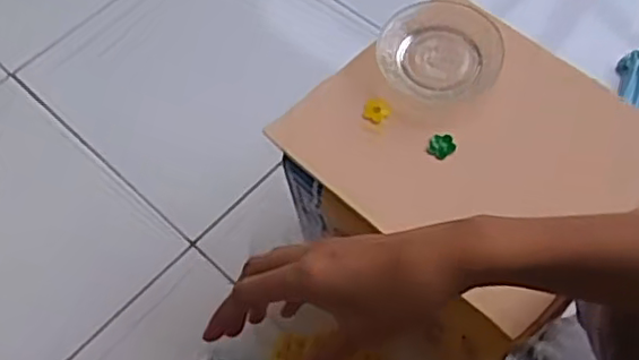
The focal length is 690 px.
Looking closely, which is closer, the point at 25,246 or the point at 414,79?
the point at 414,79

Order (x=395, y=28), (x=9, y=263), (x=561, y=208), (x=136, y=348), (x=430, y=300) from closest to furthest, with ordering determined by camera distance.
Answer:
(x=430, y=300) < (x=561, y=208) < (x=395, y=28) < (x=136, y=348) < (x=9, y=263)

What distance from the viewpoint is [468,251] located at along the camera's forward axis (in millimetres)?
334

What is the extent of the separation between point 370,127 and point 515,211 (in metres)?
0.143

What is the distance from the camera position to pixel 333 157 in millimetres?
590

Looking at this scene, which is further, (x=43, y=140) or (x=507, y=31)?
(x=43, y=140)

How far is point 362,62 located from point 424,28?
7.1 cm

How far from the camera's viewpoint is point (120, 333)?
798 mm

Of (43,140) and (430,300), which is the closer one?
(430,300)

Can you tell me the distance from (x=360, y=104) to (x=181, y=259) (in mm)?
337

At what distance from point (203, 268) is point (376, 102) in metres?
0.337

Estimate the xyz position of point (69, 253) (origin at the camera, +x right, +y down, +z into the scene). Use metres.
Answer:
(-0.327, 0.095, 0.939)

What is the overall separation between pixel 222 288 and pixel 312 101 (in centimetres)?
30.9

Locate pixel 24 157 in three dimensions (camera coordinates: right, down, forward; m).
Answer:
(-0.382, -0.030, 0.926)

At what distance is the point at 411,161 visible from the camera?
1.924 ft

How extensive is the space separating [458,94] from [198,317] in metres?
0.409

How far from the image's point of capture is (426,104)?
0.602 meters

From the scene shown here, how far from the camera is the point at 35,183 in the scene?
0.929m

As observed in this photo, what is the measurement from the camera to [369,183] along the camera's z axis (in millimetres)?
586

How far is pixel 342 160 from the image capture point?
1.931ft

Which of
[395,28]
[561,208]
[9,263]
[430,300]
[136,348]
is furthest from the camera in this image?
[9,263]

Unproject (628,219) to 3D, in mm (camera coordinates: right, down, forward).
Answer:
(151, 19, 333)

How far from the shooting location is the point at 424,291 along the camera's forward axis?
0.336 m
